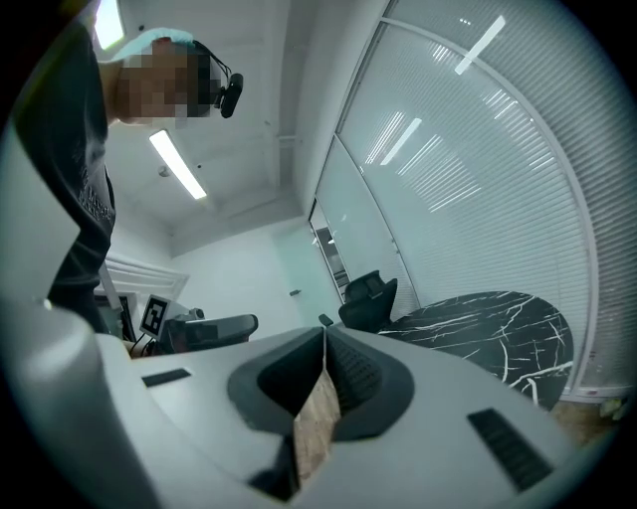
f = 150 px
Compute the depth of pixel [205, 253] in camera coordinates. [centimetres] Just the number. 262.3
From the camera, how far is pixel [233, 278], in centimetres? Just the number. 260.5
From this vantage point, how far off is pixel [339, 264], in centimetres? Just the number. 313.2
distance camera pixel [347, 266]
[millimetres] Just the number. 2062
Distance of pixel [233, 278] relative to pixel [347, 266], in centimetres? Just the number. 214.5
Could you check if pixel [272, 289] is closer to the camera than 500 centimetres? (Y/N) Y
